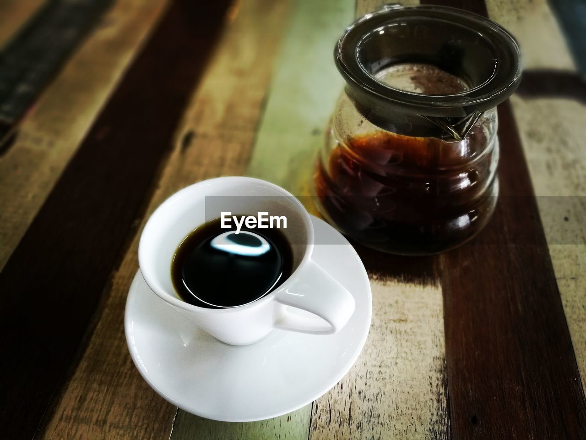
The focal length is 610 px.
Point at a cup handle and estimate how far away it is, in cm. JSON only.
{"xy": [315, 303], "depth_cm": 27.7}
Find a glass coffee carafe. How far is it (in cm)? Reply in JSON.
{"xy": [415, 129], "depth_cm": 32.5}
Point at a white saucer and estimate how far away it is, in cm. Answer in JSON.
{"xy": [251, 365], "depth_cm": 31.0}
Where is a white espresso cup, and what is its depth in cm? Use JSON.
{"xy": [270, 305], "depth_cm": 28.6}
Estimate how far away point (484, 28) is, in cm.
33.7
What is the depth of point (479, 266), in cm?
37.2
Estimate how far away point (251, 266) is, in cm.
33.5
